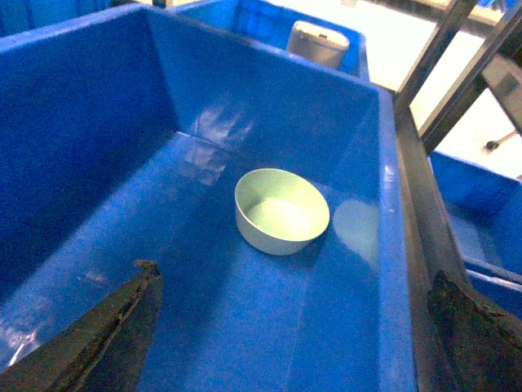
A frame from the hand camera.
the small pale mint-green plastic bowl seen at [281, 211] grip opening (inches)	4.6
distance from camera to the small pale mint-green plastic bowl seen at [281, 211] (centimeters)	45.0
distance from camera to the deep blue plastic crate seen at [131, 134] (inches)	19.2
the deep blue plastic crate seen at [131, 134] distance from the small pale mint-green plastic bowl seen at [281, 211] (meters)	0.255
